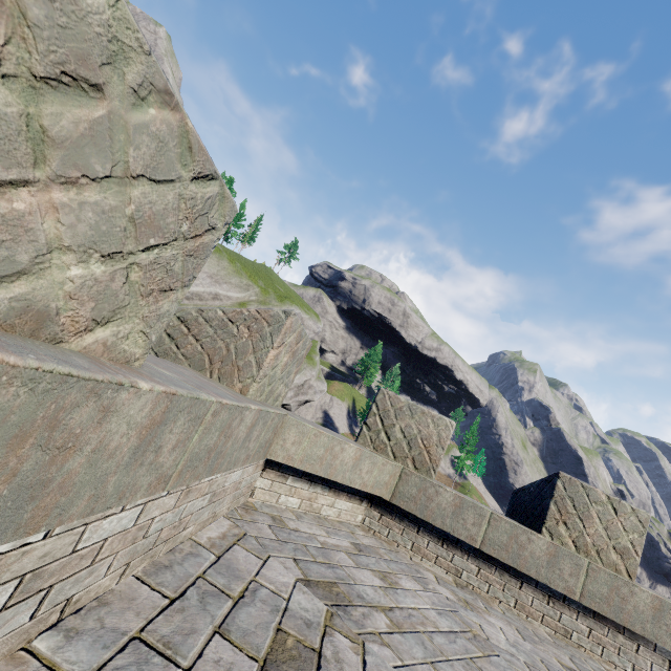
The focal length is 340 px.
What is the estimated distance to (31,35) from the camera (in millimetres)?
786

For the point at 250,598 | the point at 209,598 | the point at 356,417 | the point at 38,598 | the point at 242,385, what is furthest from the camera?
the point at 356,417

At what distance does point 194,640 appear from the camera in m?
1.62

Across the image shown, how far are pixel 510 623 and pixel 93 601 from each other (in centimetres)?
462

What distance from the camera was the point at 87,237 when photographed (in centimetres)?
111

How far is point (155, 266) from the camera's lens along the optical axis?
144cm

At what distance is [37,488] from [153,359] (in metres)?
1.48

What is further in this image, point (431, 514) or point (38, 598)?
point (431, 514)

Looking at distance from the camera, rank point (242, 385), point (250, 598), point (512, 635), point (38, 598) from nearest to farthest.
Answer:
point (38, 598) < point (250, 598) < point (242, 385) < point (512, 635)

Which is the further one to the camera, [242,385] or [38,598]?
[242,385]

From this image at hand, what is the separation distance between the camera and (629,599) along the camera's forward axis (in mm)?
4391

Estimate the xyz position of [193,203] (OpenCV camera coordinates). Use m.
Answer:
(-0.63, -0.58, 1.49)

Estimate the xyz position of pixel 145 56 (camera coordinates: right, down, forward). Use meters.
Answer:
(-0.59, -0.87, 1.04)

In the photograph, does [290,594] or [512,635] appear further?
[512,635]

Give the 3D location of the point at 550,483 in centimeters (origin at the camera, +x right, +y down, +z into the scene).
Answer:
(335, 231, 522)

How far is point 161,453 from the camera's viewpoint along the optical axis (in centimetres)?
158

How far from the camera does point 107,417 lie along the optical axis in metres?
1.14

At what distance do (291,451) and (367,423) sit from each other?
199 cm

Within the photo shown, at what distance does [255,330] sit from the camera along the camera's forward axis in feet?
11.1

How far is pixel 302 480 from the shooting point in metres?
4.24

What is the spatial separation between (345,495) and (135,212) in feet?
14.8

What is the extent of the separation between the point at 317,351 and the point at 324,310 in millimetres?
19837

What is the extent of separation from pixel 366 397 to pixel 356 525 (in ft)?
247
